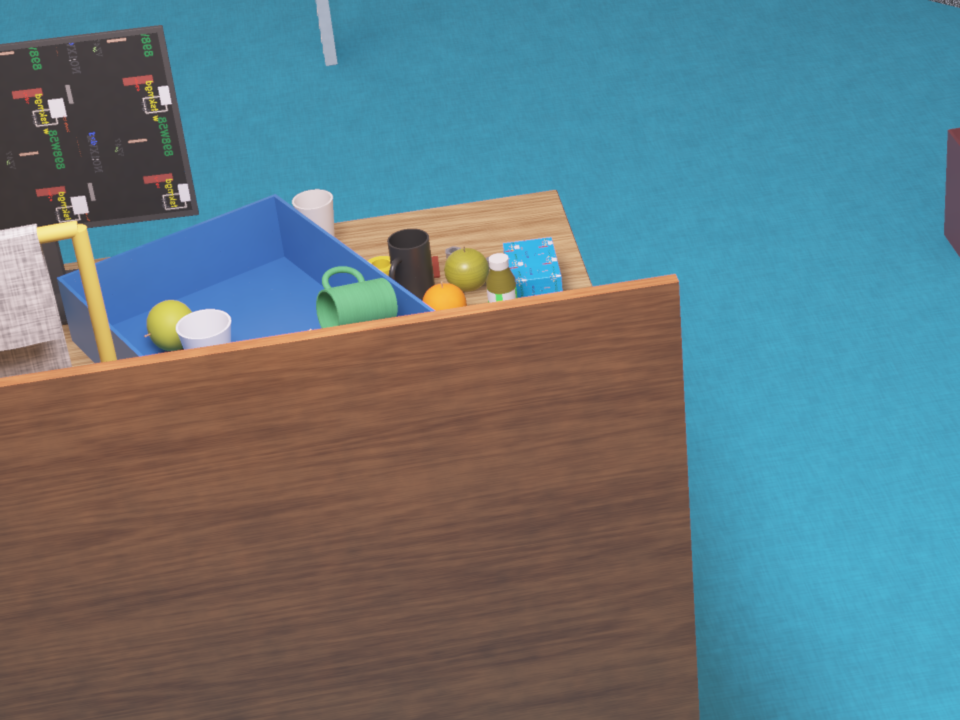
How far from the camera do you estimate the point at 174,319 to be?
314.4cm

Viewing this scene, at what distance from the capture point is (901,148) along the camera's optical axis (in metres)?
4.84

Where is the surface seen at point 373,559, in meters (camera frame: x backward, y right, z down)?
(-2.647, -0.141, 0.264)

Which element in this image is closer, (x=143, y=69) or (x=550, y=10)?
(x=143, y=69)

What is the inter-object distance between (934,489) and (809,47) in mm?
1966

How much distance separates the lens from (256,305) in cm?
328.9

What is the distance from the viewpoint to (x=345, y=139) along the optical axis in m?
5.17

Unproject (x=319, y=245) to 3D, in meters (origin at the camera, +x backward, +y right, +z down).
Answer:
(-3.266, -0.262, -0.187)

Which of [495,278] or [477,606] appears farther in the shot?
[495,278]

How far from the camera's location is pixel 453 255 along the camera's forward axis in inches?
127.72

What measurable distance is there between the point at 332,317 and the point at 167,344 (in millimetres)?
294

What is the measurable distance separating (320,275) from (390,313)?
1.064 feet

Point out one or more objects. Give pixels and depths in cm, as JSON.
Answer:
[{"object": "box", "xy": [534, 266], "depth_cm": 319.4}]

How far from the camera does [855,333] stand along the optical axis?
13.730 feet

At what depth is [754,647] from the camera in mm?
3406

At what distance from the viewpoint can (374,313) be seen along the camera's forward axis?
3005 millimetres

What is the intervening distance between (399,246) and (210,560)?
0.82 m

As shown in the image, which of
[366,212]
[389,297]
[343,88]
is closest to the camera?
[389,297]
